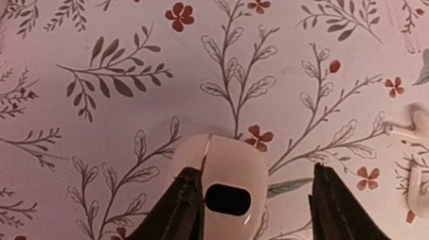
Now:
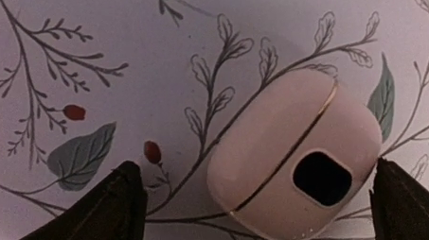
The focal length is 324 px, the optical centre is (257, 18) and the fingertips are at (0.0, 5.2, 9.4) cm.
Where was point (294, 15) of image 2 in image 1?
[116, 141]
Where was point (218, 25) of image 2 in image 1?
[74, 163]
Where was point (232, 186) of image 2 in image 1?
out of view
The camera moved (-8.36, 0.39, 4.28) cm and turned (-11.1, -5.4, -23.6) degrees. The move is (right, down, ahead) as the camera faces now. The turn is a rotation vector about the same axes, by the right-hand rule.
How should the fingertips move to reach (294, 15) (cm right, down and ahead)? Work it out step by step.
Match in image 1: (116, 141)
Lens distortion: too large to triangulate
Depth ≈ 11.5 cm
Right of the camera = (x - centre x) × depth / focal length = (294 - 257) × 11.5 / 324 = 1.3 cm
Down from the camera = (y - centre y) × depth / focal length = (15 - 18) × 11.5 / 324 = -0.1 cm
Offset = (right, down, depth) - fingertips = (1.3, -0.1, 11.5) - (0.0, 5.2, 9.4) = (1.3, -5.3, 2.1) cm
Would the fingertips close on that exact spot? no
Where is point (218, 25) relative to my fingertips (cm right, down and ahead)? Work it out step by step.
Match in image 1: (74, 163)
Lens distortion: too large to triangulate
Depth ≈ 11.1 cm
Right of the camera = (x - centre x) × depth / focal length = (218 - 257) × 11.1 / 324 = -1.3 cm
Down from the camera = (y - centre y) × depth / focal length = (25 - 18) × 11.1 / 324 = 0.2 cm
Offset = (right, down, depth) - fingertips = (-1.3, 0.2, 11.1) - (0.0, 5.2, 9.4) = (-1.3, -5.0, 1.7) cm
Would the fingertips close on that exact spot? no
